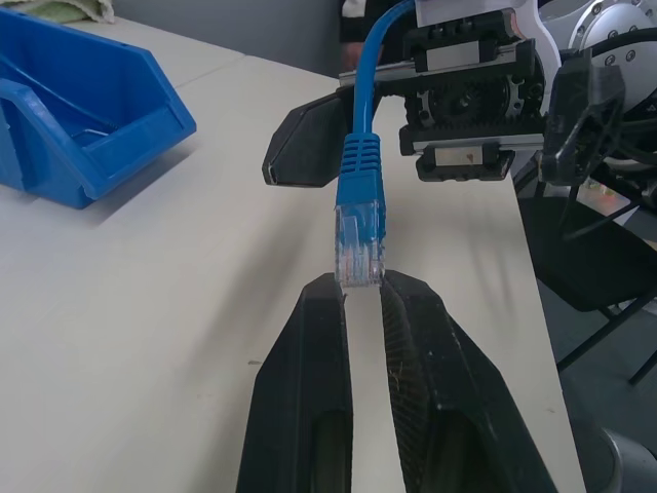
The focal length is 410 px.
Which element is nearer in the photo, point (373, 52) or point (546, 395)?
point (373, 52)

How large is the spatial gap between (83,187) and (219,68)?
1.255 feet

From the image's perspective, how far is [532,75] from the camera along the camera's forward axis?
0.150 meters

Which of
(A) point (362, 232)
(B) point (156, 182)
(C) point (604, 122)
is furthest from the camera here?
(B) point (156, 182)

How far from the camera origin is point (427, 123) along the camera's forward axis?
0.564ft

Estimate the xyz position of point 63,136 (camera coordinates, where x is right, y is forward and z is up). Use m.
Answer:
(-0.154, 0.233, 0.066)

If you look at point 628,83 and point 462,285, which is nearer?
point 628,83

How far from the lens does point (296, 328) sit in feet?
0.241

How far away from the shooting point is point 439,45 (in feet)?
0.505

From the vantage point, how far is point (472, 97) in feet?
0.520

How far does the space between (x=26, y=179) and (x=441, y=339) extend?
29.3cm

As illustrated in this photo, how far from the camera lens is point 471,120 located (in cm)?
16.1

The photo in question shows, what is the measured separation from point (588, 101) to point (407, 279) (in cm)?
7.8

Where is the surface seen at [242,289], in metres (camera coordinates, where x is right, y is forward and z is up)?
(-0.051, 0.242, -0.024)

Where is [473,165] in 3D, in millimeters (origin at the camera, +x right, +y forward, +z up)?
(59, 163, 34)

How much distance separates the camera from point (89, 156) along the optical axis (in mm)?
245

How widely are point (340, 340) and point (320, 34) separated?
86.8cm

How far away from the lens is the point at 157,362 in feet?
0.636

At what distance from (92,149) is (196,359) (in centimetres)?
15.0

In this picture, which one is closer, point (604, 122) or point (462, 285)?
point (604, 122)

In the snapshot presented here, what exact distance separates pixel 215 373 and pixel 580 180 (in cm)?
17.1

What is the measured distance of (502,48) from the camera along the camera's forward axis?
0.150 m

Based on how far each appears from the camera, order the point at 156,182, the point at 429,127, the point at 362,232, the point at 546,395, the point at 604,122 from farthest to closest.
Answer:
the point at 156,182
the point at 546,395
the point at 429,127
the point at 604,122
the point at 362,232
